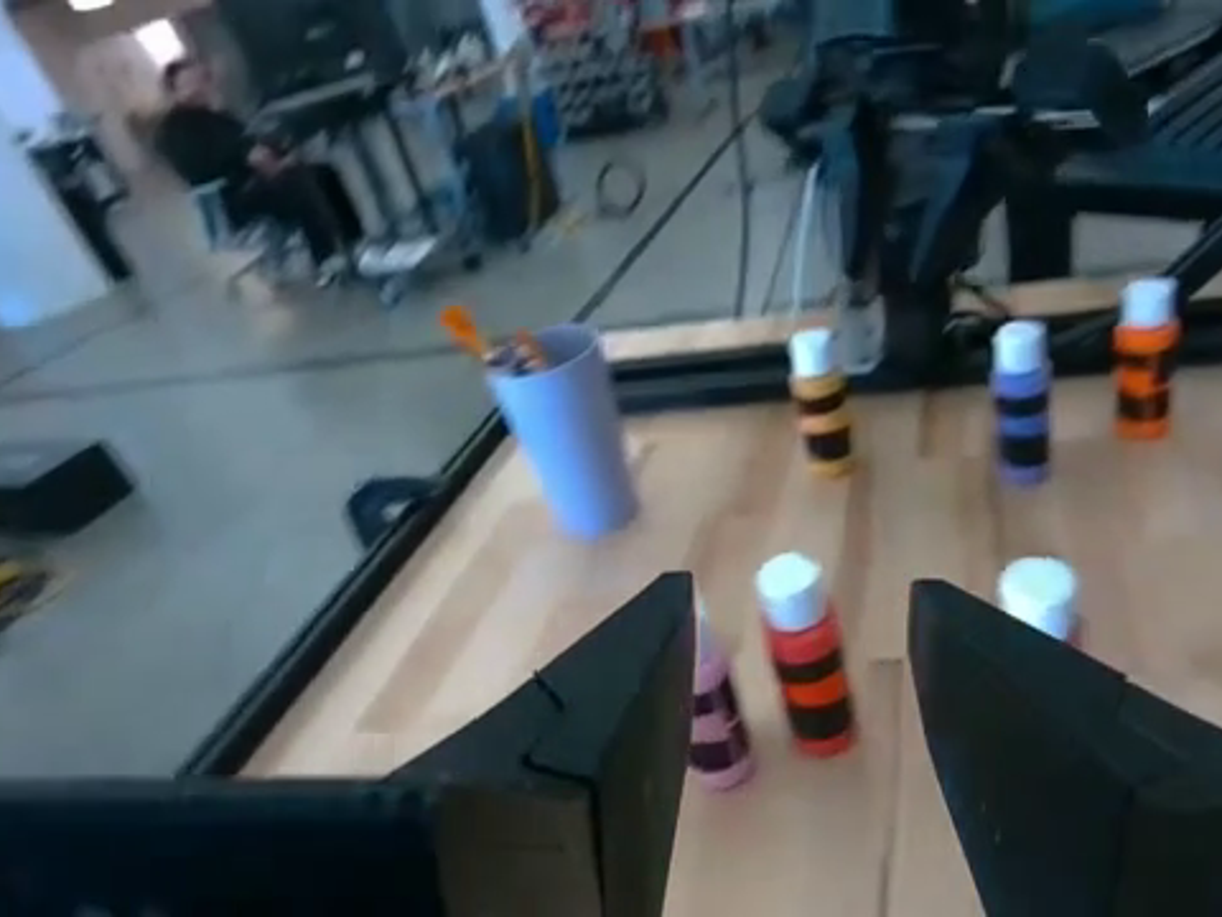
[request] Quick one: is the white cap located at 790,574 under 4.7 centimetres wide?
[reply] Yep
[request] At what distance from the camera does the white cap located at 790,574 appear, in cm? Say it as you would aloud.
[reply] Thirty-four centimetres
